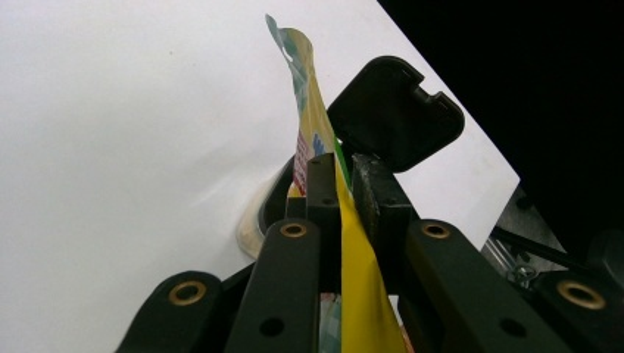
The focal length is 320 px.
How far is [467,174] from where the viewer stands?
0.419m

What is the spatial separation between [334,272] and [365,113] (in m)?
0.146

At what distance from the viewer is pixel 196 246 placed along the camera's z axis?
25.2cm

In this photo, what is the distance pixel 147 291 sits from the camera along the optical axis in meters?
0.229

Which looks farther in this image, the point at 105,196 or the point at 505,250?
the point at 505,250

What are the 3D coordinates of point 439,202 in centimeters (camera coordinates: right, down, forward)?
(15.2, 3.1, 38.2)

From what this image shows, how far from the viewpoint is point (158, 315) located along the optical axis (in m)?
0.054

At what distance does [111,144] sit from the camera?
0.815 ft

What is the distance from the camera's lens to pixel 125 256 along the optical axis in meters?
0.230

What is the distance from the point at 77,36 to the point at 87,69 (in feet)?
0.107

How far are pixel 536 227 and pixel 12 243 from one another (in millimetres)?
1759

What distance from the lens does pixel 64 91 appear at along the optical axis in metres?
0.246

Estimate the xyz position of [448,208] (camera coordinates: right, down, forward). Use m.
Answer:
(0.164, 0.038, 0.385)

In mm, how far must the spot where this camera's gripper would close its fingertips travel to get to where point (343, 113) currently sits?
116

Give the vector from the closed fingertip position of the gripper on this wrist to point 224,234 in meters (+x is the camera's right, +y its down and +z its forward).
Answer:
(-0.082, 0.046, 0.153)

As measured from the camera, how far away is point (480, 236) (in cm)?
39.5

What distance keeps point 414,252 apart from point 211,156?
239mm

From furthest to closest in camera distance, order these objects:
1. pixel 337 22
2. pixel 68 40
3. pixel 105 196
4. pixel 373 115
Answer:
pixel 337 22 → pixel 68 40 → pixel 105 196 → pixel 373 115

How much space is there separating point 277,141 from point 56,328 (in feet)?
0.705

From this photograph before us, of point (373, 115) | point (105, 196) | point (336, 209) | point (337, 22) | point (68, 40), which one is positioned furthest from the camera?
point (337, 22)

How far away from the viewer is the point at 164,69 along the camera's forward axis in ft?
0.942

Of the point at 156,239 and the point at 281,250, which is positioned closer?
the point at 281,250

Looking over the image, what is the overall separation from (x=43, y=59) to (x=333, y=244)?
11.46 inches

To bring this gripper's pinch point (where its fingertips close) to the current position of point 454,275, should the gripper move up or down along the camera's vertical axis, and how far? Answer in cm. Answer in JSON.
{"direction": "down", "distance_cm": 1.7}

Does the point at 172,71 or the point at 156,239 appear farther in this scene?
the point at 172,71

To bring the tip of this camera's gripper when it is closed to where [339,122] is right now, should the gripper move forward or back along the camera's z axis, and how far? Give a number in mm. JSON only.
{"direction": "forward", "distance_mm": 113}

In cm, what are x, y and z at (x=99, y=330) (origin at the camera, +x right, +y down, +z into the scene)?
(-14.1, 10.2, 21.0)
